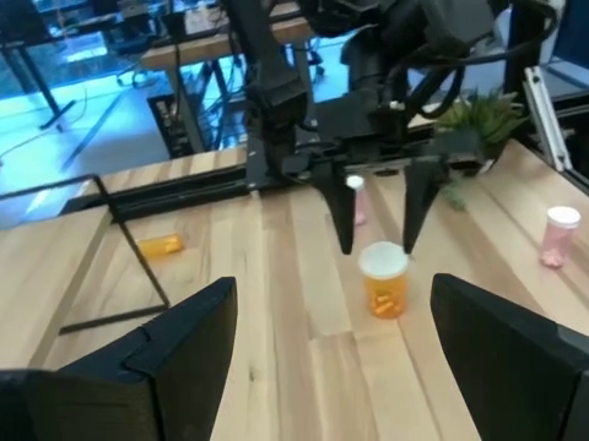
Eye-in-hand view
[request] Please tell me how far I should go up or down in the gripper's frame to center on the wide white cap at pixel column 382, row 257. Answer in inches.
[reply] 4.0 in down.
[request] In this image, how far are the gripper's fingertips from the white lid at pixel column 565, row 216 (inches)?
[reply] 14.4 in.
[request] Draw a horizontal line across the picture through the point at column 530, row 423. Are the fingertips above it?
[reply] Yes.
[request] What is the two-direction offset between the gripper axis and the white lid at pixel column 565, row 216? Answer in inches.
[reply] 9.7 in right; 2.6 in down.
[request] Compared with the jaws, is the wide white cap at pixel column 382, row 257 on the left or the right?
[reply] Right.
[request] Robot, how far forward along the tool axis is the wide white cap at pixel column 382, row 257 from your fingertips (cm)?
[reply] 24.2 cm.
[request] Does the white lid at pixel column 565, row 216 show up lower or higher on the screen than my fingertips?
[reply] Higher.
